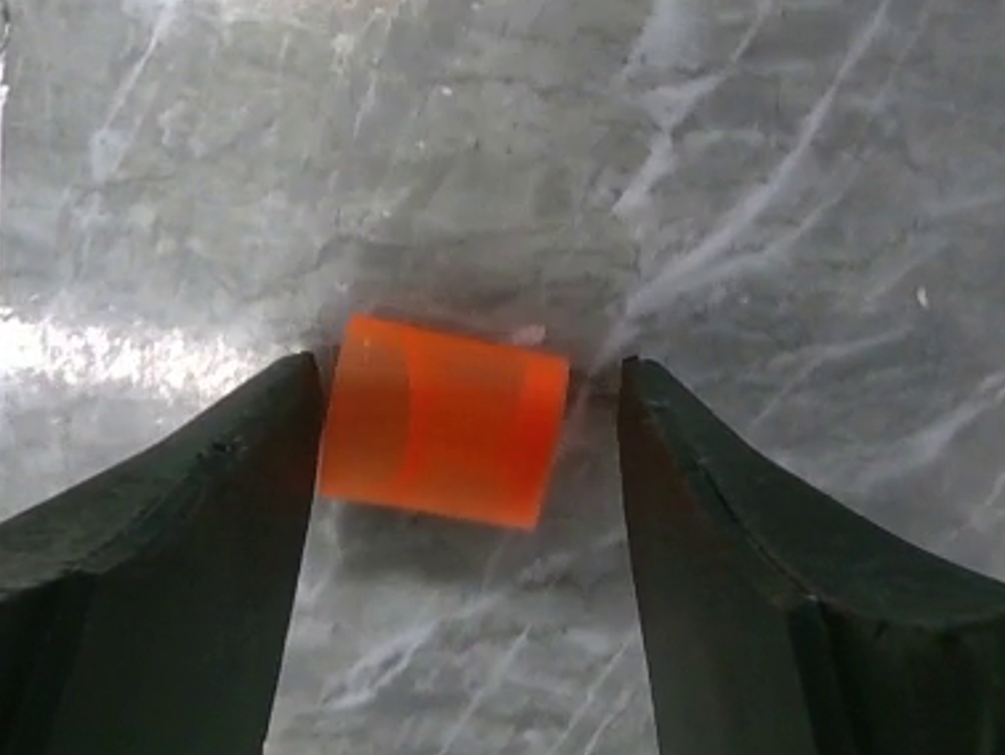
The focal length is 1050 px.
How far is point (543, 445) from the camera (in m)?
0.14
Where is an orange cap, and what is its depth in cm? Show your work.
Location: (442, 421)
Edge pixels: (329, 402), (554, 447)
Span in pixels = sqrt((554 - 329)^2 + (447 - 402)^2) = 229 px
Physical span ≈ 3.0 cm
Depth = focal length * physical span / span in pixels = 1050 * 3.0 / 229 = 13.8 cm
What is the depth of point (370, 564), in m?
0.16
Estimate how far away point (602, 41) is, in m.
0.14
